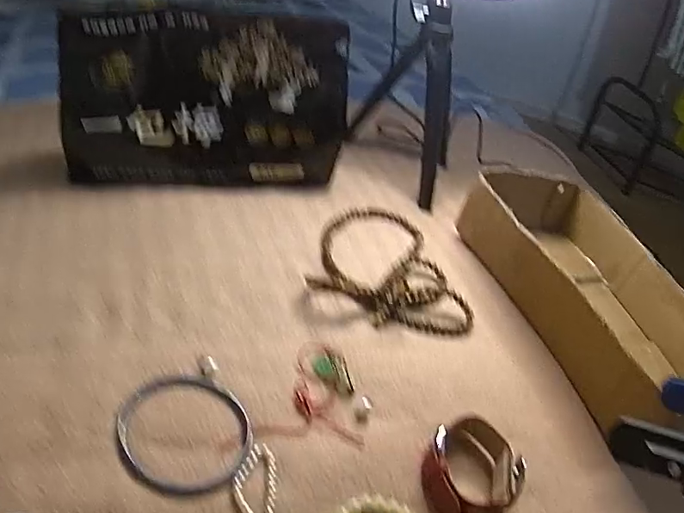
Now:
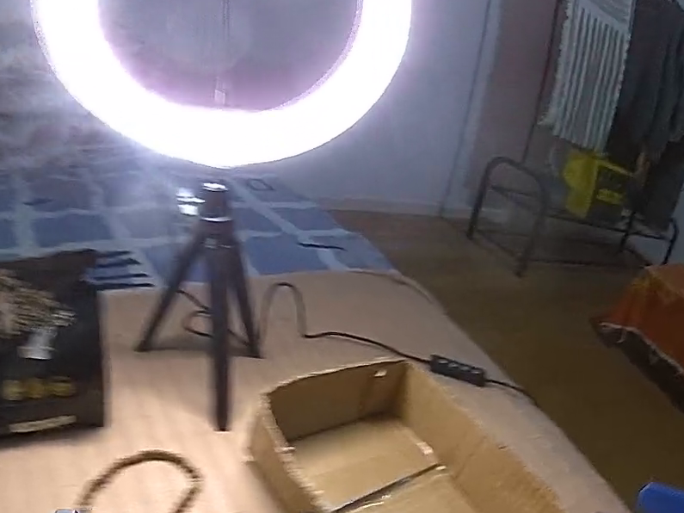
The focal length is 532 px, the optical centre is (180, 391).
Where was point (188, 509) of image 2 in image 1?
[418, 258]
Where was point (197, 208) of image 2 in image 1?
[422, 18]
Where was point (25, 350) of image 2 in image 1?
[275, 98]
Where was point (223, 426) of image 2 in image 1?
[428, 208]
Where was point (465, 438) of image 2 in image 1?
[628, 256]
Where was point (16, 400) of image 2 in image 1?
[258, 145]
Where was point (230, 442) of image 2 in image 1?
[436, 220]
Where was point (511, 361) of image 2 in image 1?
hidden
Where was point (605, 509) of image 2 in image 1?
out of view
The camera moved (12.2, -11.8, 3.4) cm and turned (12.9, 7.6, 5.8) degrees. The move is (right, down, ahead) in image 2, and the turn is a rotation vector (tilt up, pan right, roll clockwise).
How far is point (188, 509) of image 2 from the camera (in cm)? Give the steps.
Match in image 1: (418, 258)
Lens distortion: too large to triangulate
Estimated depth ≈ 38.5 cm
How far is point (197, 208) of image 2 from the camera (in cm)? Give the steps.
Match in image 1: (422, 18)
Lens distortion: too large to triangulate
Estimated depth ≈ 40.0 cm
